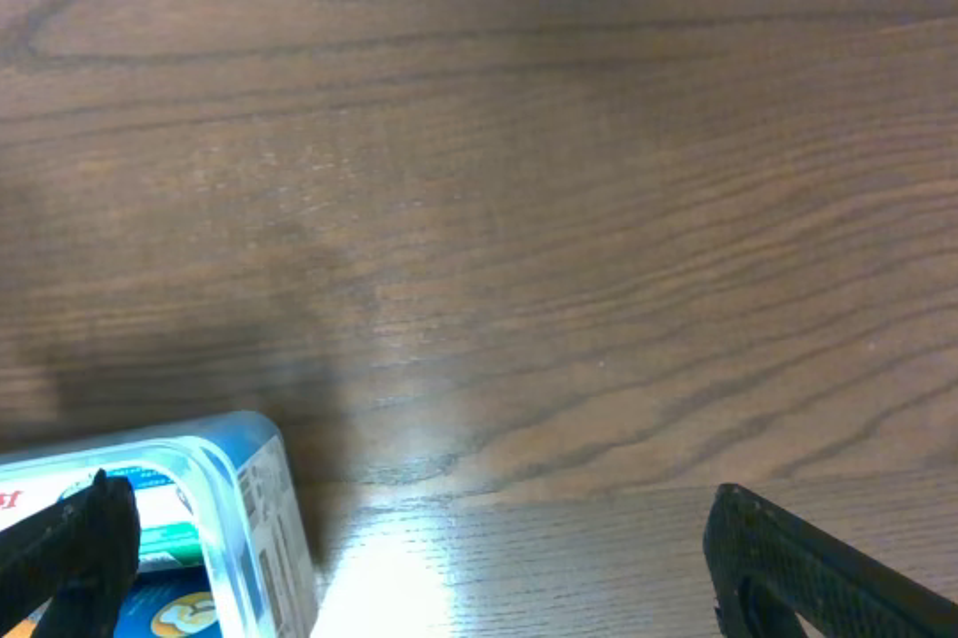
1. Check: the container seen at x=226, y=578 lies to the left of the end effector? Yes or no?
Yes.
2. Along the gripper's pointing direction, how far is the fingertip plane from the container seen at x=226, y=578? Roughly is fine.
Around 0.05 m.
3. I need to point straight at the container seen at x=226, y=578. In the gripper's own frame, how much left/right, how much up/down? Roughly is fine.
0.06 m to the left, 0.07 m down.
